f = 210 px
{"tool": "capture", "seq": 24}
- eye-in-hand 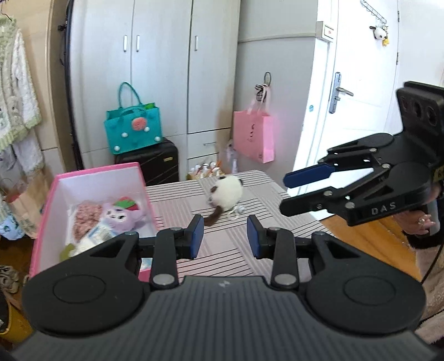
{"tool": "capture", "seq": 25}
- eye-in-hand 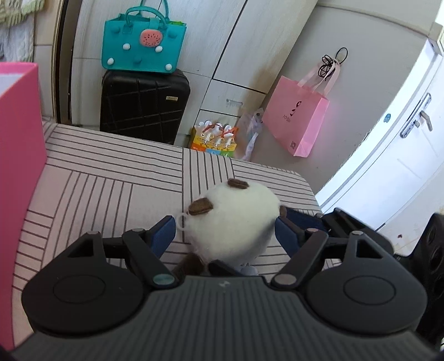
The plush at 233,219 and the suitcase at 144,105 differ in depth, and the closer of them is the plush.
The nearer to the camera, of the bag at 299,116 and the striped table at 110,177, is the striped table.
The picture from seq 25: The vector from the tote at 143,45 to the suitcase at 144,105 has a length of twenty-three centimetres.
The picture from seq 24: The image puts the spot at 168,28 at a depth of ninety-six centimetres.
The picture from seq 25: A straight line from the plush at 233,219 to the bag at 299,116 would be seventy-four centimetres long.
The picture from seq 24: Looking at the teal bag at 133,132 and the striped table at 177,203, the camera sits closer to the striped table.
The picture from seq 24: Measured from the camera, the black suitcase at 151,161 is one hundred six centimetres away.
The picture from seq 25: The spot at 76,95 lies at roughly seventy-eight centimetres from the camera.
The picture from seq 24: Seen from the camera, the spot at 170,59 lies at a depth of one hundred six centimetres.
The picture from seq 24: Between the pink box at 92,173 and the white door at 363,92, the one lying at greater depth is the white door.
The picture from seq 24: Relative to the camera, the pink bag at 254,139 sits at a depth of one hundred eighteen centimetres.
